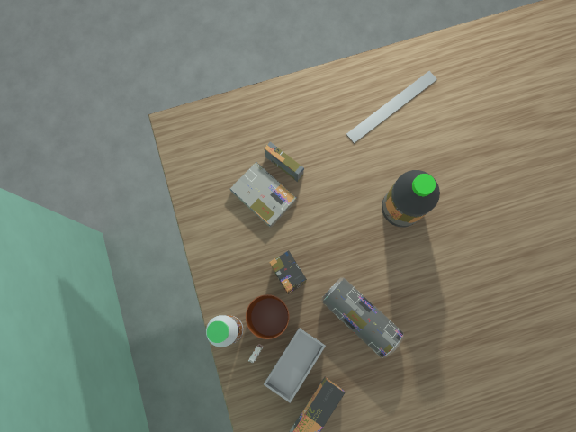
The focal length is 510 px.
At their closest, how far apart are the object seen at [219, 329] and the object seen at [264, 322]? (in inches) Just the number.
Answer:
0.5
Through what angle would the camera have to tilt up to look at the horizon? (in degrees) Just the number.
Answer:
79
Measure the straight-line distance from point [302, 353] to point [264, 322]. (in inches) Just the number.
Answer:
3.1
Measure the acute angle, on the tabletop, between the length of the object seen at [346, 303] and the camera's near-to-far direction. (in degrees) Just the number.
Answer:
43
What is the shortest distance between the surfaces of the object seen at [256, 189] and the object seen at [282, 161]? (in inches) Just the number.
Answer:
0.8
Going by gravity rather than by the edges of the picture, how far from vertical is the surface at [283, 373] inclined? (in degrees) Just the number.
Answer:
90
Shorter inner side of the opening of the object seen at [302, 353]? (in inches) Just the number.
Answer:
1.7
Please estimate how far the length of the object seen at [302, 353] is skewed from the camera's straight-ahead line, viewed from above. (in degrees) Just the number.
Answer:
36
